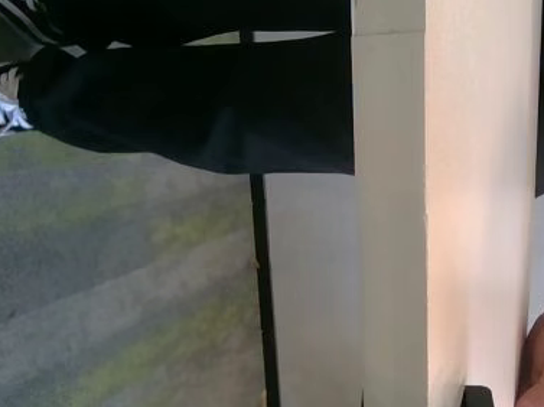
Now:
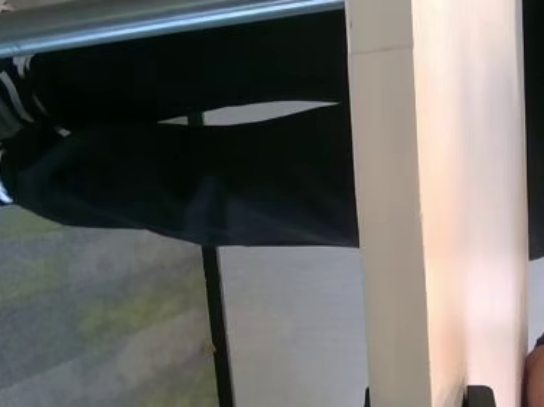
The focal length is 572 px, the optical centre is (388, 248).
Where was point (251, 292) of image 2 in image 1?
[293, 216]
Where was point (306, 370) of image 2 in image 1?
[339, 287]
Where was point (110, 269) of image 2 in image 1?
[176, 189]
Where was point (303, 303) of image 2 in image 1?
[339, 228]
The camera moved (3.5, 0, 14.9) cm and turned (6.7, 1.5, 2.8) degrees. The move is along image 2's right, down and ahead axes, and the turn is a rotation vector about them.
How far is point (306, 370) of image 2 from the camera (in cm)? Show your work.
In image 1: (339, 287)
Lens distortion: small
Corrected for the turn = (339, 287) rotated by (-6.7, -1.5, -2.8) degrees = (327, 358)
Shift in x = 327 - 306 = 21 px
Pixels from centre = 327 - 388 = -61 px
Depth = (focal length × move right - pixels from centre × move ahead) / shift = (572 × 3.5 - (-61) × 14.9) / 21 = (2002 - (-908.9)) / 21 = 2910.9 / 21 = 138.6 cm
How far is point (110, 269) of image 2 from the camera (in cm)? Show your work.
In image 1: (176, 189)
Lens distortion: small
Corrected for the turn = (176, 189) rotated by (-6.7, -1.5, -2.8) degrees = (159, 267)
Shift in x = 159 - 110 = 49 px
Pixels from centre = 159 - 388 = -229 px
Depth = (focal length × move right - pixels from centre × move ahead) / shift = (572 × 3.5 - (-229) × 14.9) / 49 = (2002 - (-3412.1)) / 49 = 5414.1 / 49 = 110.5 cm
